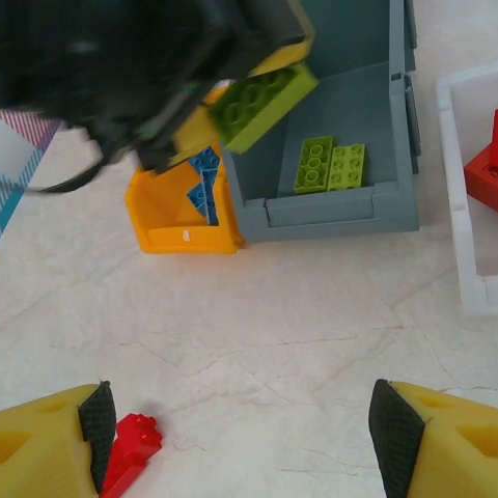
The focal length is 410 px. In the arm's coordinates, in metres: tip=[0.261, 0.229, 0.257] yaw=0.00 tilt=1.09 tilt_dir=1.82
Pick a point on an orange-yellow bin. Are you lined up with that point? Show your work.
Orange-yellow bin: at (150, 192)
Spot straight below the gripper: (394, 476)
Gap right in the picture ≈ -0.196 m
Gap up in the picture ≈ 0.284 m
Picture right, in the arm's axes = (cos(yaw), sin(yaw)) = (cos(0.00), sin(0.00)) = (1.000, 0.000)
Picture up, in the arm's axes = (-sin(yaw), cos(yaw)) = (0.000, 1.000)
Move = gap right × picture right + gap up × picture up = -0.196 × (1.000, 0.000) + 0.284 × (0.000, 1.000) = (-0.196, 0.284) m
Goal = tip + move = (0.261, 0.229) + (-0.196, 0.284) = (0.065, 0.513) m
Distance to move = √((-0.196)² + 0.284²) = 0.345 m
Lined up (within 0.02 m)? 0.345 ≥ 0.02, so no
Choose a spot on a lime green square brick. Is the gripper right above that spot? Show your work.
Lime green square brick: at (252, 106)
Spot straight below the gripper: (394, 476)
Gap right in the picture ≈ -0.018 m
Gap up in the picture ≈ 0.185 m
Picture right, in the arm's axes = (cos(yaw), sin(yaw)) = (cos(0.00), sin(0.00)) = (1.000, 0.000)
Picture up, in the arm's axes = (-sin(yaw), cos(yaw)) = (0.000, 1.000)
Move = gap right × picture right + gap up × picture up = -0.018 × (1.000, 0.000) + 0.185 × (0.000, 1.000) = (-0.018, 0.185) m
Goal = tip + move = (0.261, 0.229) + (-0.018, 0.185) = (0.243, 0.414) m
Distance to move = √((-0.018)² + 0.185²) = 0.186 m
Lined up (within 0.02 m)? 0.186 ≥ 0.02, so no
